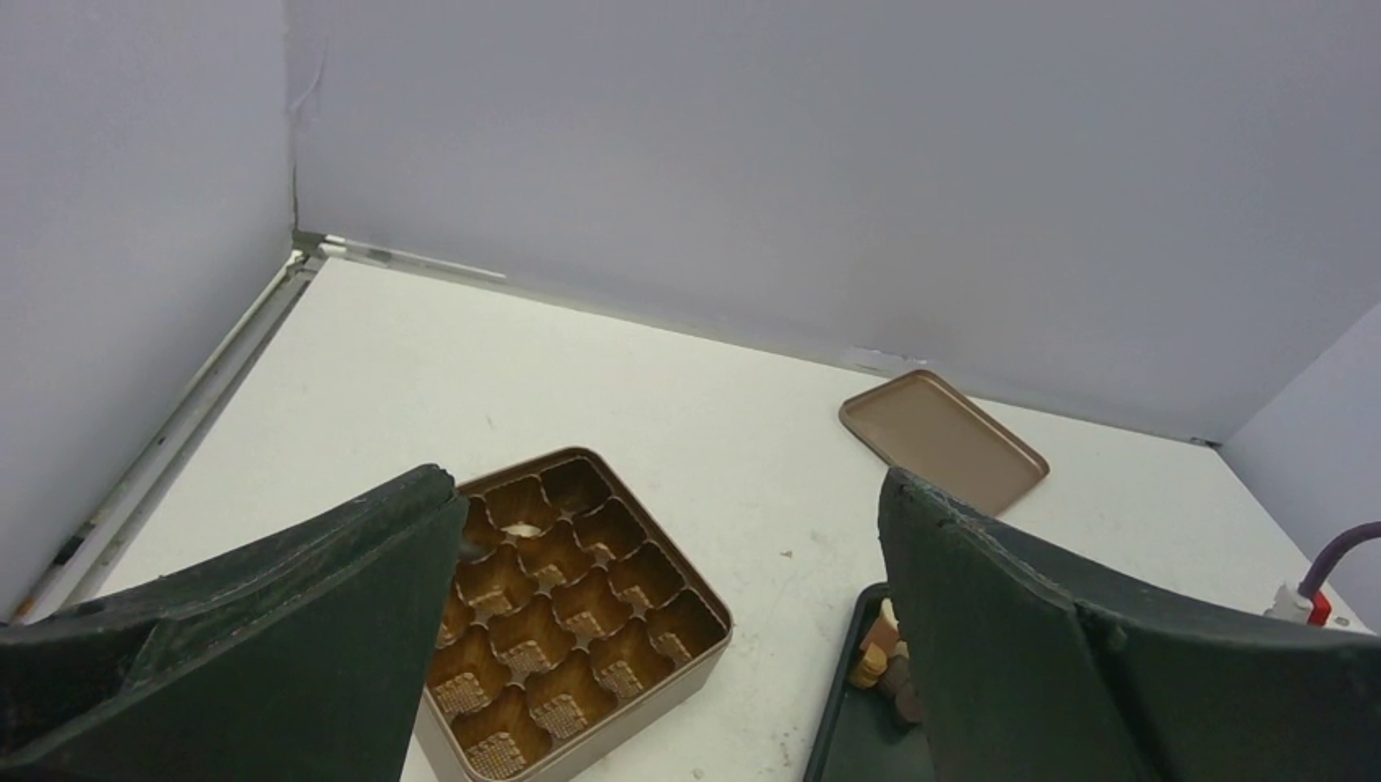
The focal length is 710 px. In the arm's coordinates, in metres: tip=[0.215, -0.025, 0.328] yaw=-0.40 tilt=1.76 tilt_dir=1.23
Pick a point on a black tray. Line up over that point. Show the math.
Black tray: pixel (865, 748)
Where the gripper would land: below the image
Error right in the image ~ 0.225 m
Error up in the image ~ 0.112 m
Image right, in the arm's axes = (cos(yaw), sin(yaw)) = (cos(-0.40), sin(-0.40)) = (0.921, -0.389)
Image up, in the arm's axes = (-sin(yaw), cos(yaw)) = (0.389, 0.921)
Move = error right * image right + error up * image up = 0.225 * (0.921, -0.389) + 0.112 * (0.389, 0.921) = (0.251, 0.016) m
Goal = tip + move = (0.215, -0.025) + (0.251, 0.016) = (0.466, -0.009) m
Length of the move = sqrt(0.251**2 + 0.016**2) = 0.252 m
Lined up before the move (within 0.02 m)? 0.252 >= 0.02, so no
